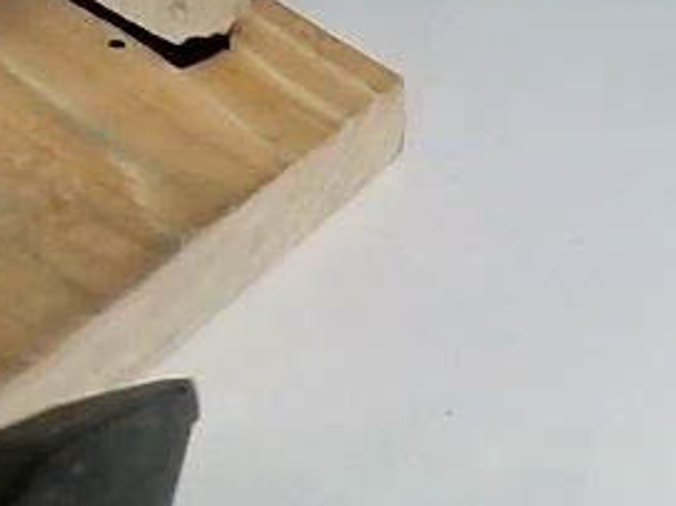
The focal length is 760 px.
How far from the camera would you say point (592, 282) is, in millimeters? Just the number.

177

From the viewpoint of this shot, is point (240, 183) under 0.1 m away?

no

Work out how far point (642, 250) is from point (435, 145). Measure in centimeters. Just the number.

6.2

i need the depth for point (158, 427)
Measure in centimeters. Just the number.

9.5

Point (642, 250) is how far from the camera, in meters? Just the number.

0.183

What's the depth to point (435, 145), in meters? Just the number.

0.205

